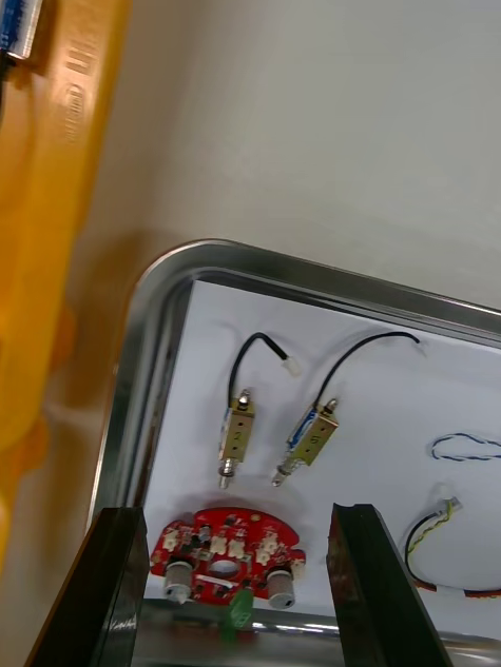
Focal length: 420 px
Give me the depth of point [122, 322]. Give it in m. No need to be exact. about 0.18 m
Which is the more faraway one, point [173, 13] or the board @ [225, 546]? the board @ [225, 546]
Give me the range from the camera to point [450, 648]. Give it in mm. about 304 mm
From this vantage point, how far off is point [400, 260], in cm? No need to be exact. about 22 cm
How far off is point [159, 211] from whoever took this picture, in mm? about 198 mm
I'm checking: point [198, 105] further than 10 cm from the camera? yep
